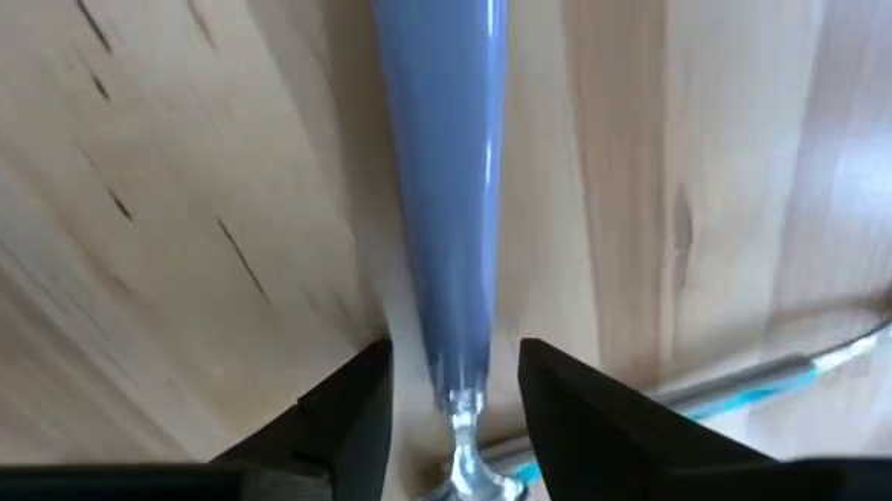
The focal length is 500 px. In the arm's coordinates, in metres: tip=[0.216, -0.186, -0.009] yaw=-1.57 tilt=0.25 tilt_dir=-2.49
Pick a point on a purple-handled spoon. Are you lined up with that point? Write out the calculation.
Purple-handled spoon: pixel (441, 200)
Spot straight below the gripper: (463, 360)
Error right in the image ≈ -0.006 m
Error up in the image ≈ 0.040 m
Image right, in the arm's axes = (cos(yaw), sin(yaw)) = (cos(-1.57), sin(-1.57)) = (0.001, -1.000)
Image up, in the arm's axes = (-sin(yaw), cos(yaw)) = (1.000, 0.001)
Move = error right × image right + error up × image up = -0.006 × (0.001, -1.000) + 0.040 × (1.000, 0.001) = (0.040, 0.006) m
Goal = tip + move = (0.216, -0.186) + (0.040, 0.006) = (0.256, -0.180) m
Length of the move = √(0.040² + 0.006²) = 0.040 m
Lined up (within 0.02 m)? 0.040 ≥ 0.02, so no
